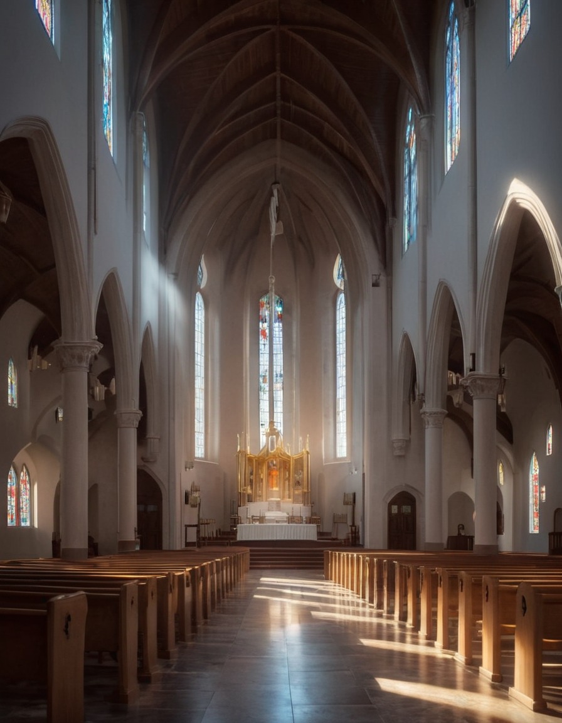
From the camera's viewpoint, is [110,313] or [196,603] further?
[110,313]

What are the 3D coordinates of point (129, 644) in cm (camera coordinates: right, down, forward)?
(-117, 218, 670)

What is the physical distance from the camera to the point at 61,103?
617 inches

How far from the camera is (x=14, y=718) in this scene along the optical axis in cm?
564

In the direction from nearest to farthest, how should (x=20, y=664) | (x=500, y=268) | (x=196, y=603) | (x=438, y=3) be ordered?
(x=20, y=664) < (x=196, y=603) < (x=500, y=268) < (x=438, y=3)

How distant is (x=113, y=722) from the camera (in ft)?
18.9

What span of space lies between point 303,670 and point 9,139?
11648 mm

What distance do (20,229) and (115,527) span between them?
15021 mm

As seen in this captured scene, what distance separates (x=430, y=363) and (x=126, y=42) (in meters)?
11.9

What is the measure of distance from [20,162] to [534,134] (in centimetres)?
1027

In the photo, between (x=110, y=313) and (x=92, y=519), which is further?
(x=92, y=519)

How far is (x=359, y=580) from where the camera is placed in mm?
16984

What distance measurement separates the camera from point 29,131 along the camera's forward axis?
14484 millimetres

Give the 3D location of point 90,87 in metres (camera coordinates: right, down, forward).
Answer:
(-3.93, -5.65, 17.97)

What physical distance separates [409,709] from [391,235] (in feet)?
83.6

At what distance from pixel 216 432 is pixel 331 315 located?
7266 mm

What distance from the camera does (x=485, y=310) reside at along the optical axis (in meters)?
18.3

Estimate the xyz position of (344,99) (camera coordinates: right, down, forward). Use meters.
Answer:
(2.12, -8.81, 29.28)

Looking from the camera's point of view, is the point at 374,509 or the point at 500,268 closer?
the point at 500,268

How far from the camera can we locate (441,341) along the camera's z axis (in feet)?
77.4

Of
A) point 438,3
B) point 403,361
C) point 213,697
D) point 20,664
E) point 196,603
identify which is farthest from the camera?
point 403,361

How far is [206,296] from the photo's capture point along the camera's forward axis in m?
38.3

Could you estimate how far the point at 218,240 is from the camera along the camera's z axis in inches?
1512
